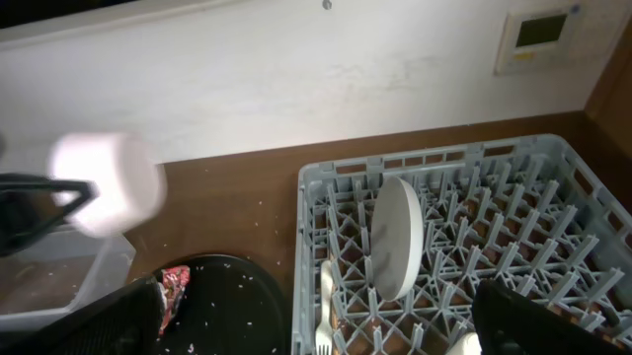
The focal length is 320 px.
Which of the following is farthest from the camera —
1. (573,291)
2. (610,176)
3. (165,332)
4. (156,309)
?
(610,176)

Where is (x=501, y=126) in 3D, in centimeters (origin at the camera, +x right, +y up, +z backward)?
(46.2, 12.4, -78.2)

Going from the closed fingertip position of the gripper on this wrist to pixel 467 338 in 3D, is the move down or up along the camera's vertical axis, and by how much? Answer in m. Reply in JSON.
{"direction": "down", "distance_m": 0.157}

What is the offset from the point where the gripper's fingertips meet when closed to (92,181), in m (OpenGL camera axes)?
(-0.201, 0.030, -0.195)

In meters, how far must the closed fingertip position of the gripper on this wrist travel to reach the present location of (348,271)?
0.487

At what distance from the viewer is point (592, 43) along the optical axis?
2.165 ft

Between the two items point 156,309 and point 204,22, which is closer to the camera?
point 156,309

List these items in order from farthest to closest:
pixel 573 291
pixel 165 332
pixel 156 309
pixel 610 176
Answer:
pixel 610 176 → pixel 165 332 → pixel 573 291 → pixel 156 309

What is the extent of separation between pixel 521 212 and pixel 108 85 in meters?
0.920

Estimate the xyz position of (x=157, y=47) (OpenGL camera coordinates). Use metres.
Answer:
(-0.329, 0.274, -0.674)

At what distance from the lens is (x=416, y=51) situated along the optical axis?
677 millimetres

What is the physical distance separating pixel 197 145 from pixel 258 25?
0.371 metres

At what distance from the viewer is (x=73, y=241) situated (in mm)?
673

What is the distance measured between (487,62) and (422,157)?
268 mm

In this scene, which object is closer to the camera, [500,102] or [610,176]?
[610,176]

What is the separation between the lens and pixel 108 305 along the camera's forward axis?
0.237ft

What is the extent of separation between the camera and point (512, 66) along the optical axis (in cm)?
69.4

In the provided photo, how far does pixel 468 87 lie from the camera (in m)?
0.735

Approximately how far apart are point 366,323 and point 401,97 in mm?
506

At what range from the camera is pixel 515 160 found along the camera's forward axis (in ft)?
2.073

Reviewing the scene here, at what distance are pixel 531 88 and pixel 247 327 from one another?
79.3cm

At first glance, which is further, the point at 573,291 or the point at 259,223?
the point at 259,223

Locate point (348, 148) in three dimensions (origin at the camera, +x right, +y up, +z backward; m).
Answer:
(0.089, 0.073, -0.818)

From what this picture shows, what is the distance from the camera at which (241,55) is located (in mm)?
685

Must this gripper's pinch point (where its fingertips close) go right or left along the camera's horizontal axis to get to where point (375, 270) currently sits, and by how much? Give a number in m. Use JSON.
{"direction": "right", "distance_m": 0.105}

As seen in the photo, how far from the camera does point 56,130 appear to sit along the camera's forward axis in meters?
0.830

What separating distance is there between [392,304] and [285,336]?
179 mm
